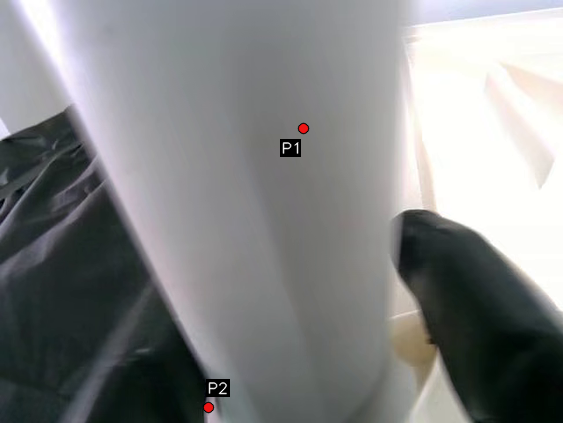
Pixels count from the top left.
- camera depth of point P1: 5.8 cm
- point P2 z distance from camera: 6.5 cm
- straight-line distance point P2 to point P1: 5.3 cm
